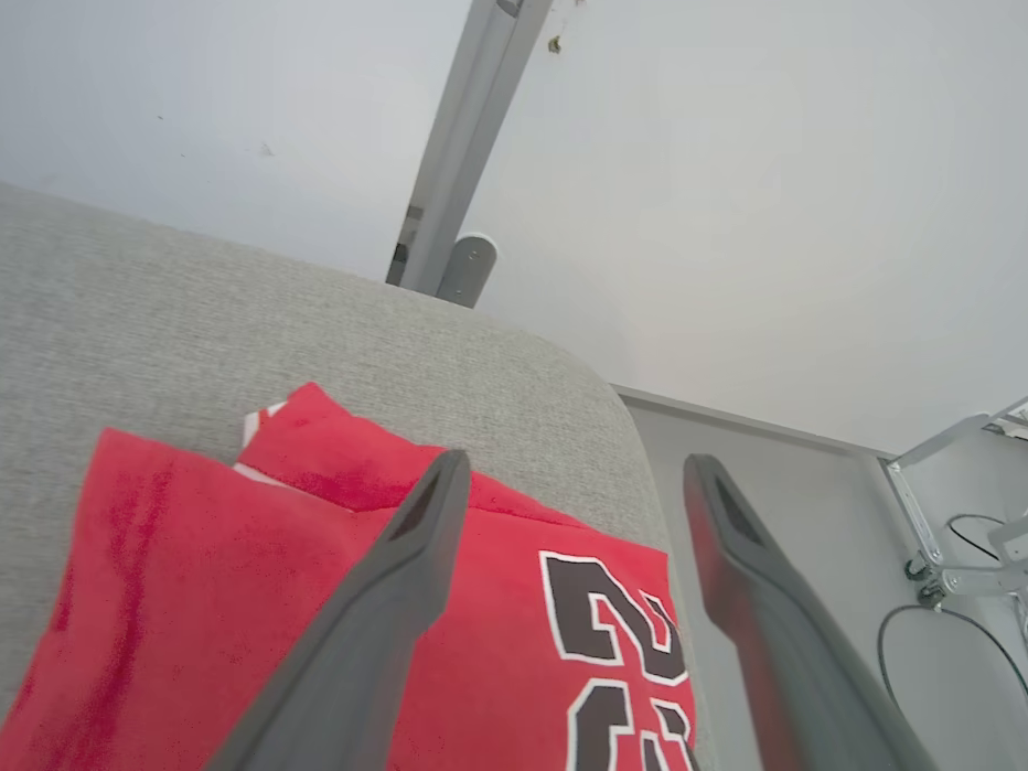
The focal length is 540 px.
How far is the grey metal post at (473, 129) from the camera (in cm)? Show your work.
True size: about 5.0 cm
Endpoints: (436, 114), (496, 138)
Apparent size = sqrt((496 - 436)^2 + (138 - 114)^2) = 65 px
Depth = focal length * true size / apparent size = 540 * 5.0 / 65 = 41.5 cm
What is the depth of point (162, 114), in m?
0.354
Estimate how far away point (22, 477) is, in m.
0.166
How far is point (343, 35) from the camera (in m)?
0.347
